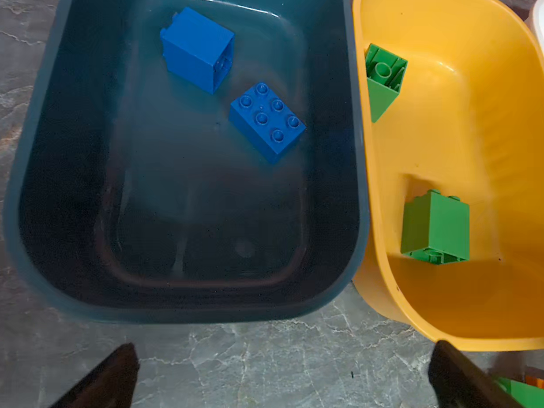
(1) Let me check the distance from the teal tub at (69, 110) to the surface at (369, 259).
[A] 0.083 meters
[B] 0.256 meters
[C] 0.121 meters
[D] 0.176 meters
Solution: [D] 0.176 meters
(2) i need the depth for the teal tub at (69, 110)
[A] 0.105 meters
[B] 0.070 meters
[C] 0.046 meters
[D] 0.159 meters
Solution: [D] 0.159 meters
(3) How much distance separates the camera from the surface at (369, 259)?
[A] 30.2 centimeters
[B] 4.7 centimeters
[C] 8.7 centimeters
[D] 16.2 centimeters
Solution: [D] 16.2 centimeters
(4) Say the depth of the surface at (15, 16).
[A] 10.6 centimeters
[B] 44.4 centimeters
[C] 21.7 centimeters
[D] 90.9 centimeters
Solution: [C] 21.7 centimeters
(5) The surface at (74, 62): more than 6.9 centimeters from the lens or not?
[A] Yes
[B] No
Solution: [A] Yes
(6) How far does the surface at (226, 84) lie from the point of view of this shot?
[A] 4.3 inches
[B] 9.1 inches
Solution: [B] 9.1 inches
